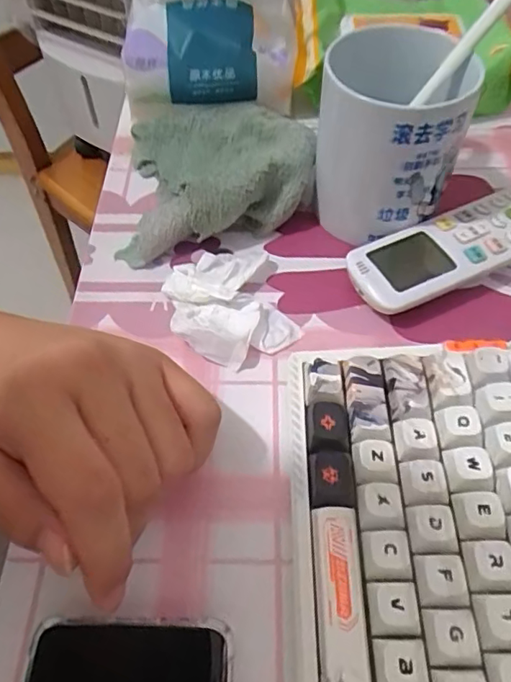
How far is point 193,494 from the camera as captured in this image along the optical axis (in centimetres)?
25.5

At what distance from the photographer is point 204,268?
31.9 cm

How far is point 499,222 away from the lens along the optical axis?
32.2 centimetres

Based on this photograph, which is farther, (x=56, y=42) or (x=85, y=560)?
(x=56, y=42)

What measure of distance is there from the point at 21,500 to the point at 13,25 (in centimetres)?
76.7

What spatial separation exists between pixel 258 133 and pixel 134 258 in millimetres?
115

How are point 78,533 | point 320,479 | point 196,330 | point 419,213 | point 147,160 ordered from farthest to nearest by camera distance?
point 147,160 > point 419,213 > point 196,330 > point 320,479 > point 78,533

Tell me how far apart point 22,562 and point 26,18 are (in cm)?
76.0

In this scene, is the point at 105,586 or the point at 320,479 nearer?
the point at 105,586

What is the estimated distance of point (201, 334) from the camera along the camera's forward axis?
0.942 feet

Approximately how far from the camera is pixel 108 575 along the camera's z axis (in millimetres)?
183

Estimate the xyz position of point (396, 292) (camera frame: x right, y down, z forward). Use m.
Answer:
(0.076, -0.026, 0.293)

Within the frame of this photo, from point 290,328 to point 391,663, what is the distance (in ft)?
0.553

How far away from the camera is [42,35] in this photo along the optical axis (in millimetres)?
712

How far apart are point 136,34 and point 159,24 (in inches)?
0.68

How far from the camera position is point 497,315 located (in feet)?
1.034

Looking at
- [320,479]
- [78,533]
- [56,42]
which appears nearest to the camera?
[78,533]

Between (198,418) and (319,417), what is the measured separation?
0.178ft

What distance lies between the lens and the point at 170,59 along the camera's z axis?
37.5cm

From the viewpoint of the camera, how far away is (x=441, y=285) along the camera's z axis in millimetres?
301

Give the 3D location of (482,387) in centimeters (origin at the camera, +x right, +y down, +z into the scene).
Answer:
(10.2, 2.1, 24.4)

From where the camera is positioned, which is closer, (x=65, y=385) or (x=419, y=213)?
(x=65, y=385)

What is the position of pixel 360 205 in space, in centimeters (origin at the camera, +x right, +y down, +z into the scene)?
(7.0, -9.0, 36.1)
